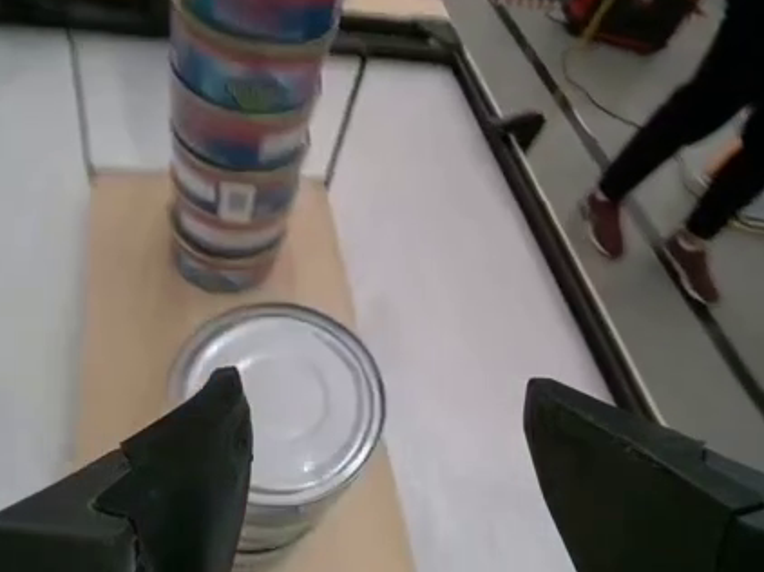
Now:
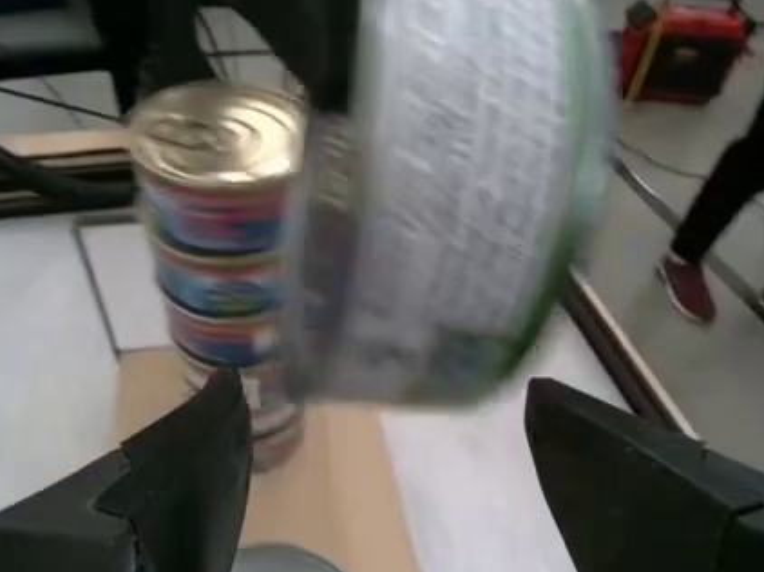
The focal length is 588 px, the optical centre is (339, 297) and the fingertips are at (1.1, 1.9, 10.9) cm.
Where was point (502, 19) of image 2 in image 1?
out of view
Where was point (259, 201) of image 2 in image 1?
out of view
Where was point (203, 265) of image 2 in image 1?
[232, 49]
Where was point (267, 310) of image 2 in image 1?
[285, 112]
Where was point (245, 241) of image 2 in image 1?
[283, 30]
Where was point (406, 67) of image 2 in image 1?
out of view
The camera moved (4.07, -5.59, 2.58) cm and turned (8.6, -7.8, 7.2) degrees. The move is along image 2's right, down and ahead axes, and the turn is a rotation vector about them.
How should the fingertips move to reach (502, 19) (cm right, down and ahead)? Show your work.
In image 1: out of view, so can't triangulate
Depth: about 10.8 cm
Right of the camera = (x - centre x) * depth / focal length = (502 - 339) * 10.8 / 588 = 3.0 cm
Down from the camera = (y - centre y) * depth / focal length = (19 - 297) * 10.8 / 588 = -5.1 cm
Offset = (right, down, depth) - fingertips = (3.0, -5.1, 10.8) - (1.1, 1.9, 10.9) = (1.9, -7.0, -0.1) cm
Between the fingers? no
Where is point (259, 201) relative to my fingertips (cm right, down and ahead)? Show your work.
In image 1: out of view, so can't triangulate
Depth: about 25.2 cm
Right of the camera = (x - centre x) * depth / focal length = (259 - 339) * 25.2 / 588 = -3.4 cm
Down from the camera = (y - centre y) * depth / focal length = (201 - 297) * 25.2 / 588 = -4.1 cm
Offset = (right, down, depth) - fingertips = (-3.4, -4.1, 25.2) - (1.1, 1.9, 10.9) = (-4.5, -6.0, 14.3) cm
Between the fingers? no
